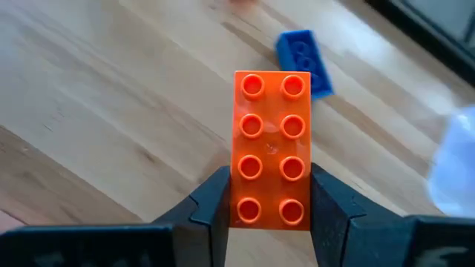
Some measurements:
Prompt: Would the lens need a shorter focus distance for the blue block at (x=299, y=56) than for the orange block at (x=269, y=204)?
(A) no
(B) yes
Response: (A)

Prompt: Dragging both straight at the camera, does the blue block at (x=299, y=56) reach it after the orange block at (x=269, y=204)?
(A) no
(B) yes
Response: (B)

